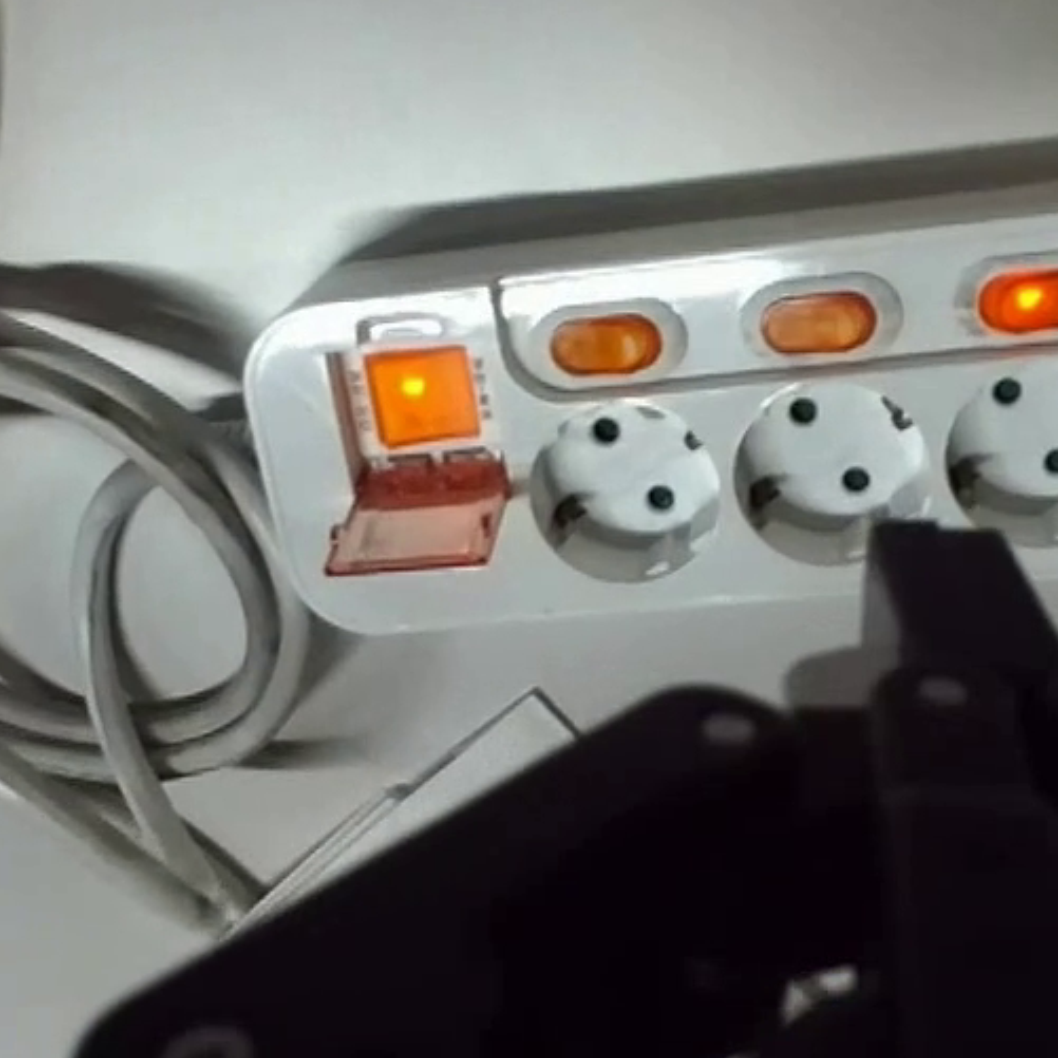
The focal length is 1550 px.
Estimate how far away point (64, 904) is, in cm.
41.1
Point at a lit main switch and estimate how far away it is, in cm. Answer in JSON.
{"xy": [425, 393], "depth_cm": 31.6}
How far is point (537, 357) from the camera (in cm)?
31.1
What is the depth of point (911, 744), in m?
0.120
